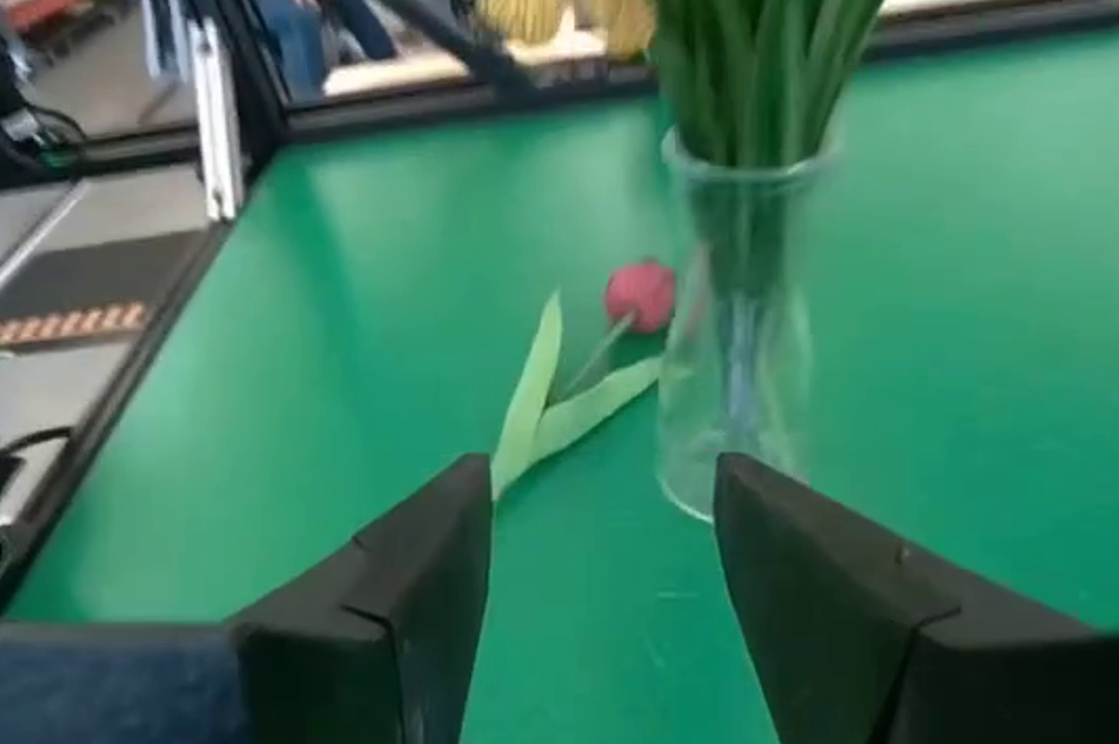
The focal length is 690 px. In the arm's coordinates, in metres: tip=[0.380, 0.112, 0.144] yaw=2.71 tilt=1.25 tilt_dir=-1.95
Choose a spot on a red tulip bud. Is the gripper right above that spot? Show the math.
Red tulip bud: at (640, 288)
Where the gripper would land: below the image
Gap right in the image ≈ 0.025 m
Gap up in the image ≈ 0.215 m
Image right, in the arm's axes = (cos(yaw), sin(yaw)) = (cos(2.71), sin(2.71)) = (-0.908, 0.418)
Image up, in the arm's axes = (-sin(yaw), cos(yaw)) = (-0.418, -0.908)
Move = gap right × image right + gap up × image up = 0.025 × (-0.908, 0.418) + 0.215 × (-0.418, -0.908) = (-0.113, -0.185) m
New position = tip + move = (0.380, 0.112) + (-0.113, -0.185) = (0.267, -0.073) m
Distance to move = √((-0.113)² + (-0.185)²) = 0.217 m
Lined up (within 0.02 m)? 0.217 ≥ 0.02, so no
